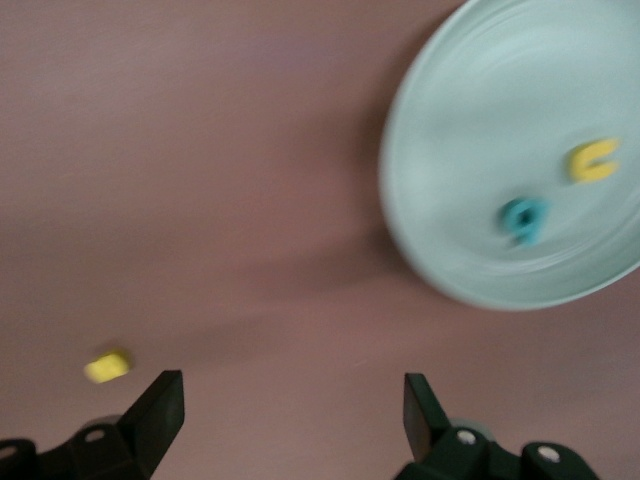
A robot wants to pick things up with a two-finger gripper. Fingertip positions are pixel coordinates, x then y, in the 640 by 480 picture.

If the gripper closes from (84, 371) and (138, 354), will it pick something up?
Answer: Yes

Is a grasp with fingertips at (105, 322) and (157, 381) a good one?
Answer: No

